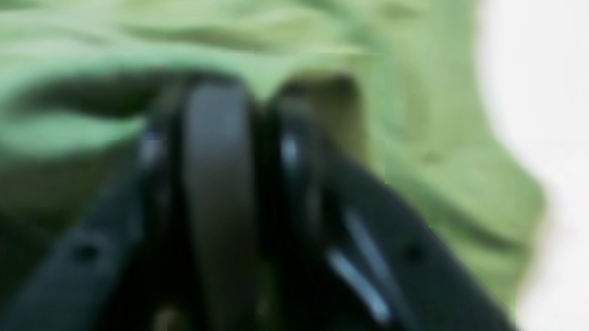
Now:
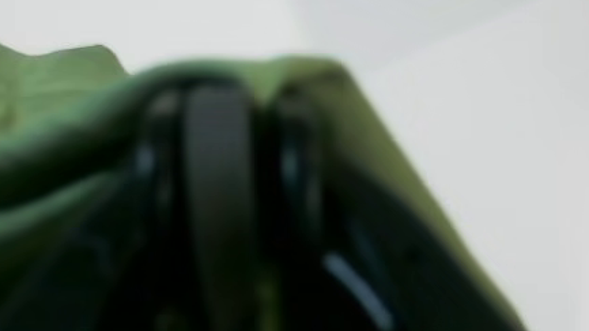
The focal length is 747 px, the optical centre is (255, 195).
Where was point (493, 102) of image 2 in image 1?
out of view
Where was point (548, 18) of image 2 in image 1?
out of view
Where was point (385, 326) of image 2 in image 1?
on the gripper
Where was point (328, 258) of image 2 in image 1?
on the gripper
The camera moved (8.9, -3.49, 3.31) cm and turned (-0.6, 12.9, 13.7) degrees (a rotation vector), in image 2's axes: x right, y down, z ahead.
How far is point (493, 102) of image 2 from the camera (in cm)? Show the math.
Match in image 1: out of view, so can't triangulate
Depth by eye ≈ 33.5 cm
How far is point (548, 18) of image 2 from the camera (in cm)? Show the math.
Match in image 1: out of view, so can't triangulate
Depth by eye ≈ 36.8 cm
